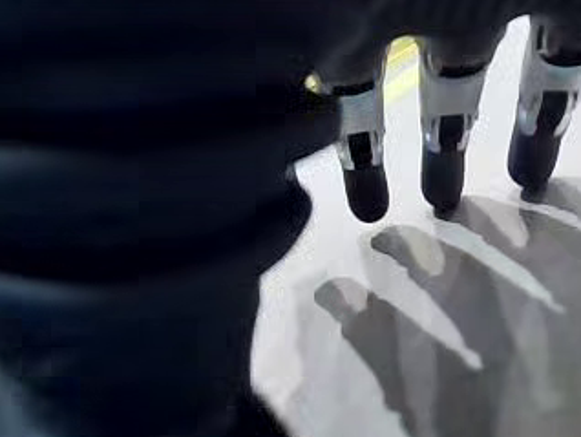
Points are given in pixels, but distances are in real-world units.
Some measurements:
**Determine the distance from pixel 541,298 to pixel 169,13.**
about 8.9 cm

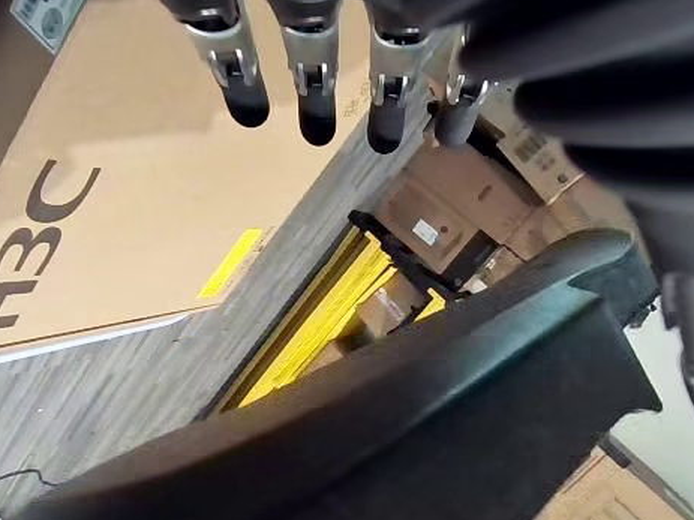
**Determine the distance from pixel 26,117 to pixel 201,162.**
about 12.6 cm

